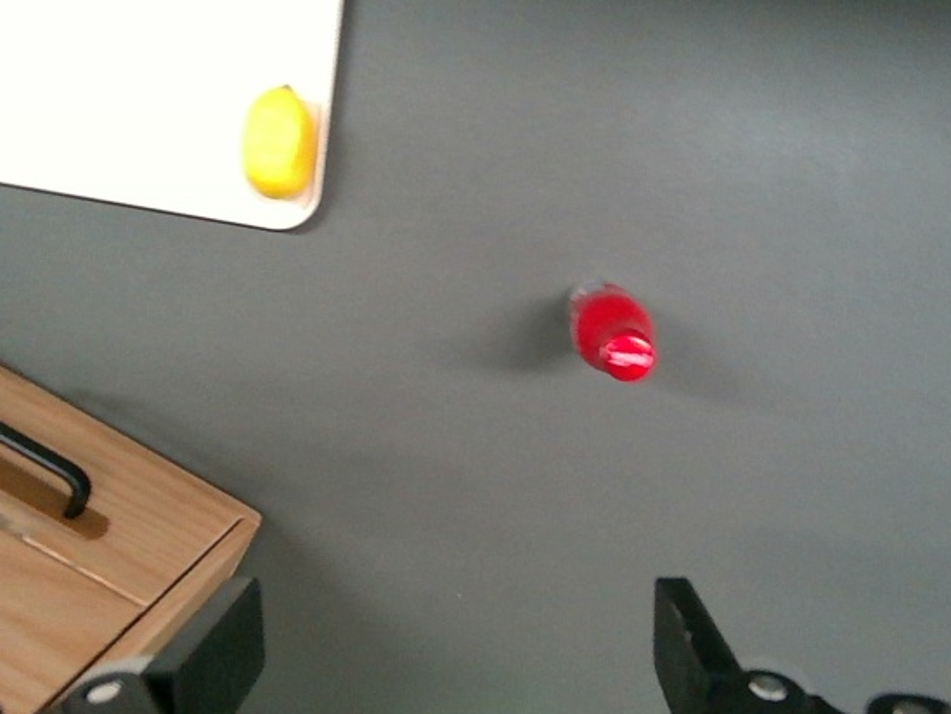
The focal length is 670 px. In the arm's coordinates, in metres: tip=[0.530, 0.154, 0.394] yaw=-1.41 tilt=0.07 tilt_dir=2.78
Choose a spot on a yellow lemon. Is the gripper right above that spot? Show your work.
Yellow lemon: at (279, 136)
Spot straight below the gripper: (501, 330)
Offset right in the image ≈ -0.158 m
Offset up in the image ≈ 0.155 m
Image right, in the arm's axes = (cos(yaw), sin(yaw)) = (cos(-1.41), sin(-1.41)) = (0.160, -0.987)
Image up, in the arm's axes = (-sin(yaw), cos(yaw)) = (0.987, 0.160)
Move = offset right × image right + offset up × image up = -0.158 × (0.160, -0.987) + 0.155 × (0.987, 0.160) = (0.128, 0.181) m
New position = tip + move = (0.530, 0.154) + (0.128, 0.181) = (0.658, 0.335) m
Length of the move = √(0.128² + 0.181²) = 0.222 m
Lined up (within 0.02 m)? 0.222 ≥ 0.02, so no
